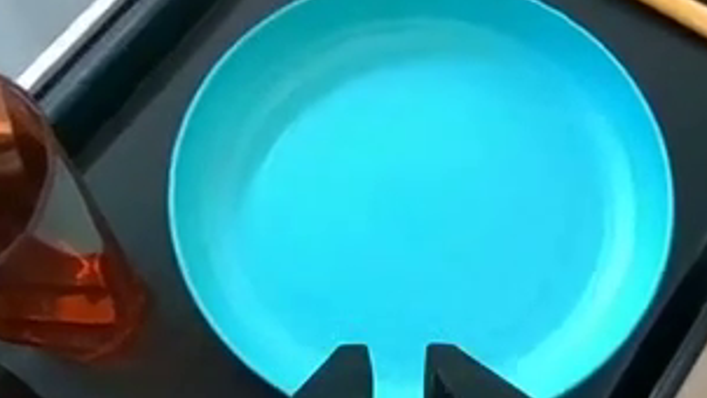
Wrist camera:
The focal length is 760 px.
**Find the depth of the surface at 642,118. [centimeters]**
Approximately 39.9 cm.

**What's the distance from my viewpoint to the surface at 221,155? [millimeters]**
Somewhere near 413 mm.

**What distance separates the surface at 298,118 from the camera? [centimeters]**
Close to 43.7 cm.

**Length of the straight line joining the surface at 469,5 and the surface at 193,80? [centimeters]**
It comes to 16.6 cm.

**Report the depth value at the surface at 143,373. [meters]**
The camera is 0.380 m from the surface at 143,373.

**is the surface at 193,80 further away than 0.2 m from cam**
yes

